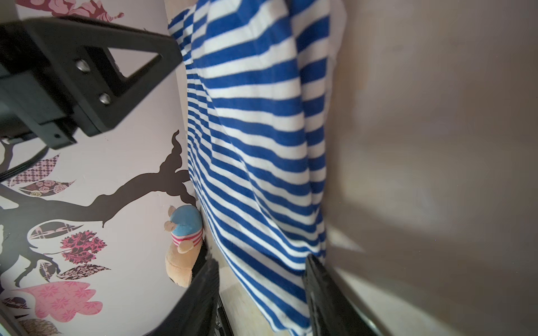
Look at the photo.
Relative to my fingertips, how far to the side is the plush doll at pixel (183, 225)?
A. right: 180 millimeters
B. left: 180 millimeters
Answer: B
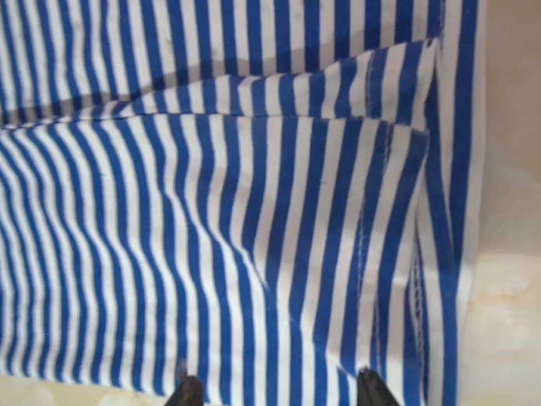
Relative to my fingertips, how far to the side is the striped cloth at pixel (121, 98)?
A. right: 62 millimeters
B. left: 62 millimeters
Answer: B
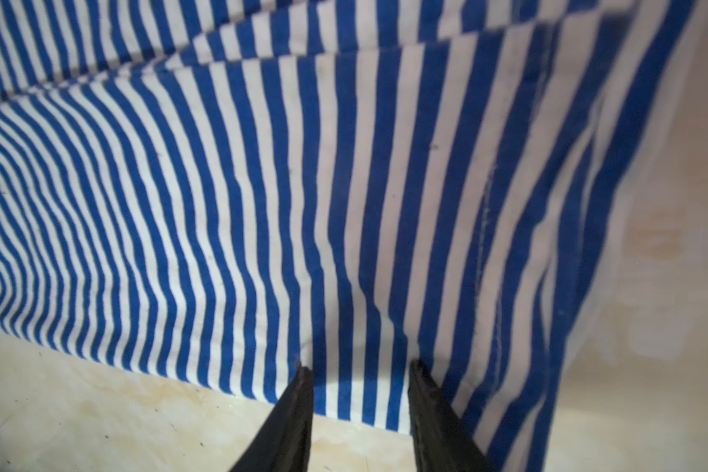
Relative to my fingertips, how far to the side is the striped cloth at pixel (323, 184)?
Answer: Left: 13 millimeters.
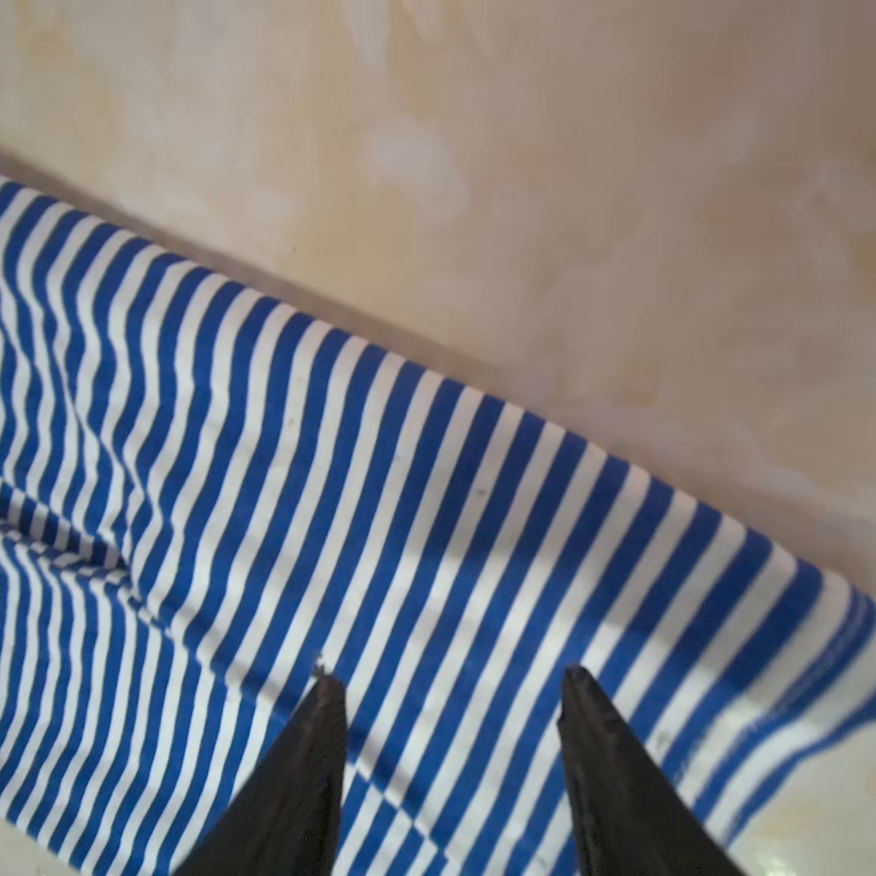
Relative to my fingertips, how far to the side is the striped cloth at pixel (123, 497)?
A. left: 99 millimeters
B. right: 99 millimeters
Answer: A
